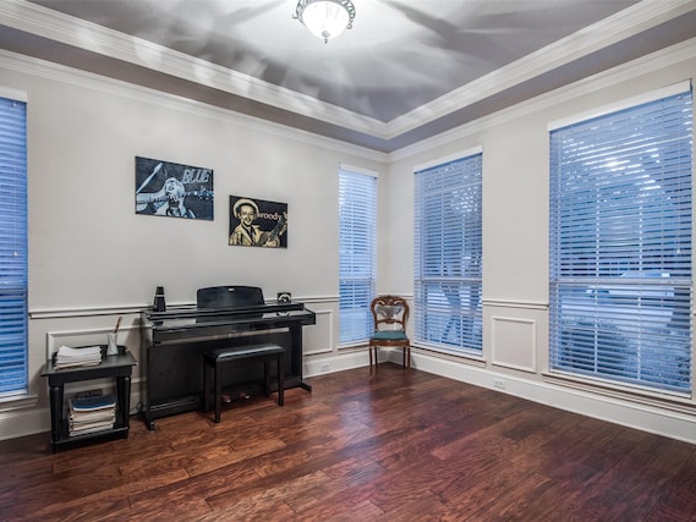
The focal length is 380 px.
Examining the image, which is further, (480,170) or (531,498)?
(480,170)

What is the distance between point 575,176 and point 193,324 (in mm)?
3536

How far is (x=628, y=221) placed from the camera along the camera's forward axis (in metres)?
3.05

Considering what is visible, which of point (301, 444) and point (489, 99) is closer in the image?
point (301, 444)

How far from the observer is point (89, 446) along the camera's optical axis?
2679 mm

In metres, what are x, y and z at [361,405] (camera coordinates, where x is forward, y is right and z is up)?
(3.50, 0.12, -1.33)

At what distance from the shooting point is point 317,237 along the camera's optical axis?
4557mm

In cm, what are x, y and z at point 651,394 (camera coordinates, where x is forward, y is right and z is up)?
(291, 231, -102)

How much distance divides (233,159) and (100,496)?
2976 millimetres

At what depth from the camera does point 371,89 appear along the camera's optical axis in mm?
3786

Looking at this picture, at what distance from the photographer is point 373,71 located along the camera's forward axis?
3.43 m

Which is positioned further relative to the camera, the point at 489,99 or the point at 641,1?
the point at 489,99

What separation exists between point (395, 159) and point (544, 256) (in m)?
2.44

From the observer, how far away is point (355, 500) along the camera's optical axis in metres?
2.07

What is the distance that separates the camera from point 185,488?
7.10 feet

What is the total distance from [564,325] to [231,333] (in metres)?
2.99

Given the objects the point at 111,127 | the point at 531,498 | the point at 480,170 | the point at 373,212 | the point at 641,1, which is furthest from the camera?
the point at 373,212

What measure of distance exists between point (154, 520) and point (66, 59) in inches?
128

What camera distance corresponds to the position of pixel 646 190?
9.71 feet

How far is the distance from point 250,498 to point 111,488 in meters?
0.81

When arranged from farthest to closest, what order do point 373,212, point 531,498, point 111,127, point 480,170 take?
point 373,212, point 480,170, point 111,127, point 531,498

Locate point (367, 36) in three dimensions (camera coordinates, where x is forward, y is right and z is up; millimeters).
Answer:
(2915, 150, 1727)

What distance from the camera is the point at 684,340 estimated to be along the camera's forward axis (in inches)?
109
